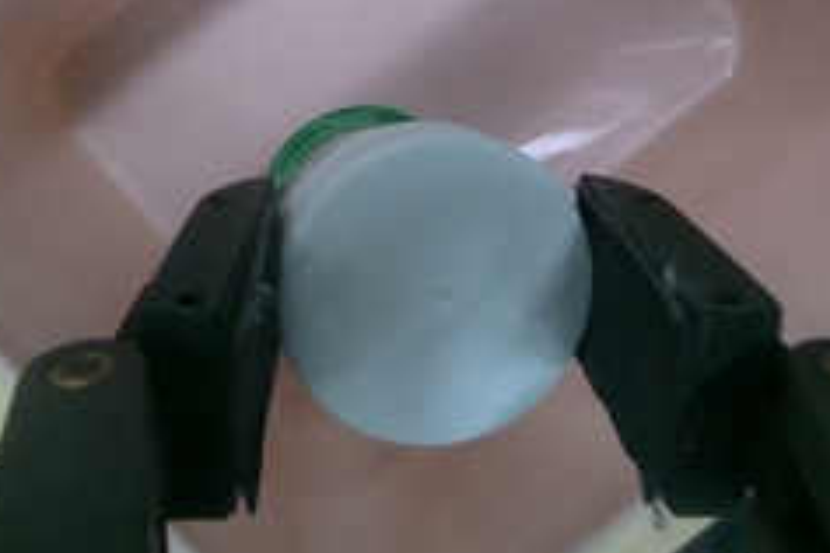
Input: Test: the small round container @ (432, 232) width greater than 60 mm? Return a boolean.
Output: False
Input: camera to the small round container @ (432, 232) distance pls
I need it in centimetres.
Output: 9.4 cm
